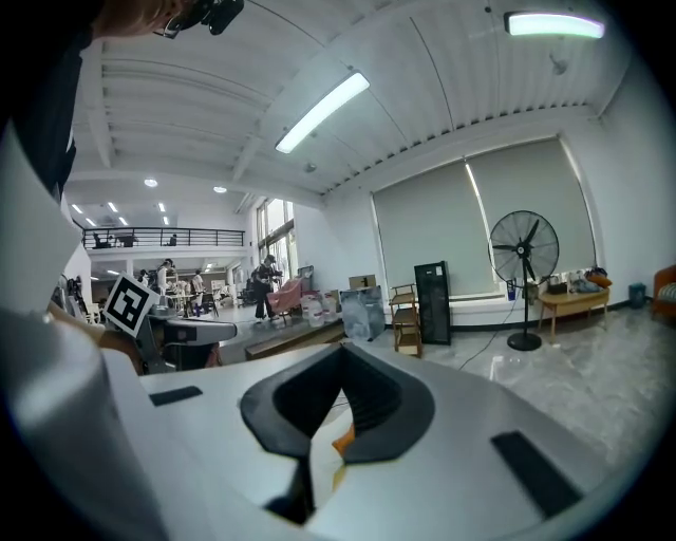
[request] Need depth of the surface at (461,149) from the camera.
[reply] 1.73 metres
[request] Quick one: depth of the surface at (458,302)?
[reply] 2.04 metres
[request] Next: the surface at (448,244) or the surface at (348,180), which is closer to the camera?
[reply] the surface at (448,244)
[request] Check which of the surface at (344,175) and the surface at (323,192) is farther from the camera.
[reply] the surface at (323,192)
[request] Depth estimate for the surface at (229,237), please.
[reply] 6.00 metres
